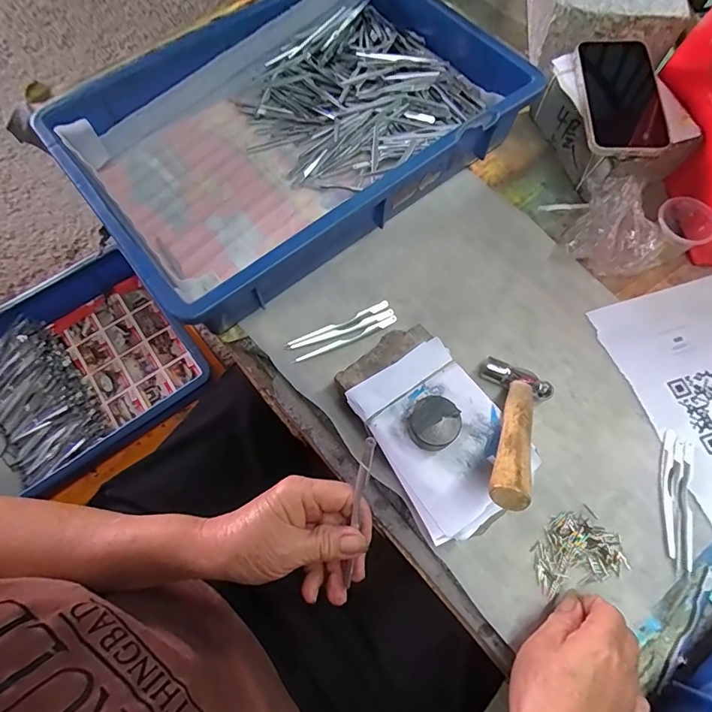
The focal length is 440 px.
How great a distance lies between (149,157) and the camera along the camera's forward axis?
1.567ft

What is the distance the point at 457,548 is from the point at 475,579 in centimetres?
2.5

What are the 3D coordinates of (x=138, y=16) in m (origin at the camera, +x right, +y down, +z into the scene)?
(-0.583, -0.910, 1.183)

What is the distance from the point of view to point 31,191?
1038mm

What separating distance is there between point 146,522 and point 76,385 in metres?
0.44

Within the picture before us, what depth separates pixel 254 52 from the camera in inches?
19.03

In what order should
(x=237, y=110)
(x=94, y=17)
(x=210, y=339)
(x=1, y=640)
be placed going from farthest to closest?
(x=94, y=17)
(x=210, y=339)
(x=237, y=110)
(x=1, y=640)

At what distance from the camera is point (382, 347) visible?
37.0cm

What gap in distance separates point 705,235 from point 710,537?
0.26 m

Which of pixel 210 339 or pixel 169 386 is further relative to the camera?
pixel 210 339

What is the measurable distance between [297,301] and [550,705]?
0.35 meters

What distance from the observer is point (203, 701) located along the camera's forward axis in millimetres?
236

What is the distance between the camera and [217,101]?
19.70 inches

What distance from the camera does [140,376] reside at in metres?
0.68

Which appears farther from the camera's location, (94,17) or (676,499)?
(94,17)

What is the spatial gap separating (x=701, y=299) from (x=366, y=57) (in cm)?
42.2

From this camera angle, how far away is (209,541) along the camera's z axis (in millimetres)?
280

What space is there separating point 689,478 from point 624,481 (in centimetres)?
5.4

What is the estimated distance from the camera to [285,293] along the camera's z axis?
0.43m

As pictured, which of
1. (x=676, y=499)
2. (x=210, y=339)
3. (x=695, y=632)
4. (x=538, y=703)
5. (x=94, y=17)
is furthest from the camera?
(x=94, y=17)

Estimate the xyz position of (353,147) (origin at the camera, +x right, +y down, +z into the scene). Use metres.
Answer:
(-0.003, -0.226, 0.478)

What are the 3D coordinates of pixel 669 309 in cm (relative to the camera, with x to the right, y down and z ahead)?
(30.0, -4.5, 42.1)
